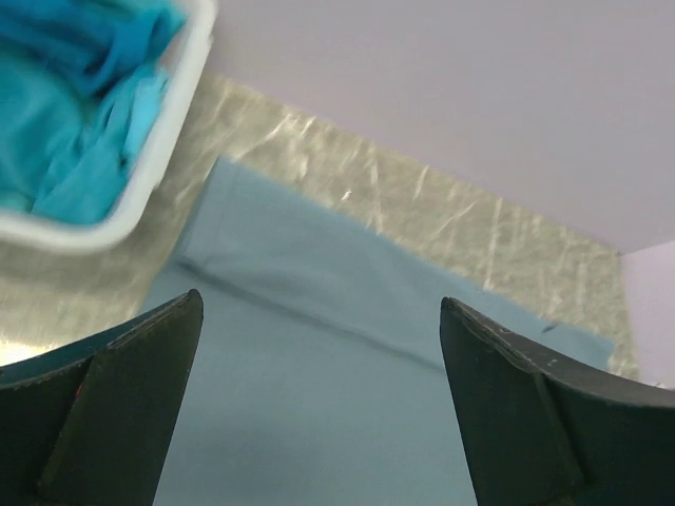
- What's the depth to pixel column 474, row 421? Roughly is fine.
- Roughly 11 centimetres from the viewpoint.
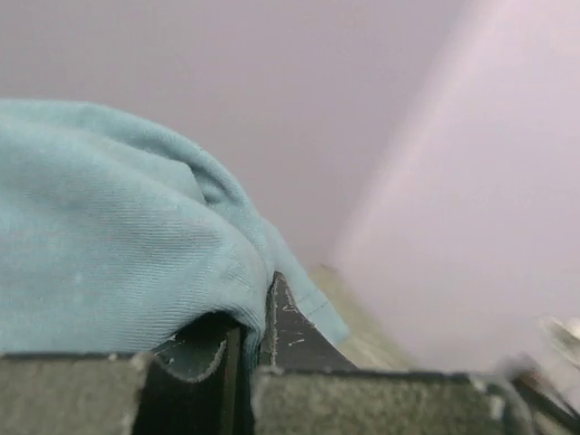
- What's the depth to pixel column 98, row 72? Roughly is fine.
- Roughly 48 centimetres from the viewpoint.
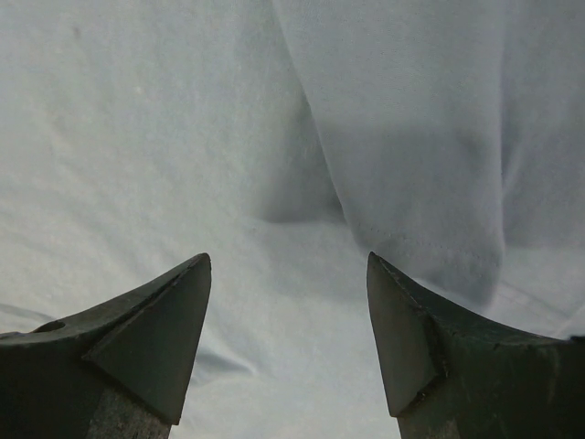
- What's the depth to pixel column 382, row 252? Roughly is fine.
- Roughly 18 centimetres from the viewpoint.
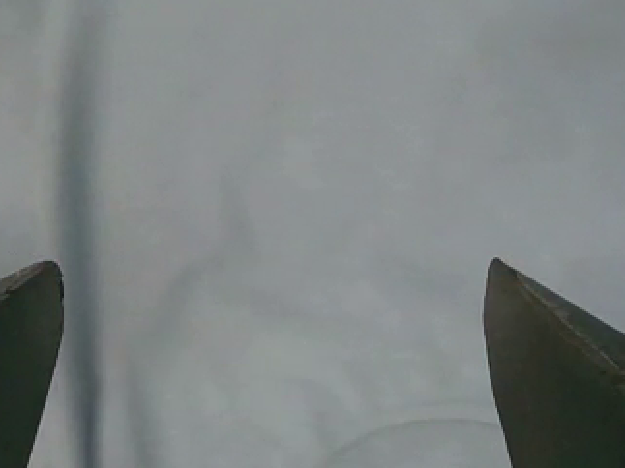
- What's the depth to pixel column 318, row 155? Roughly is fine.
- Roughly 33 centimetres from the viewpoint.
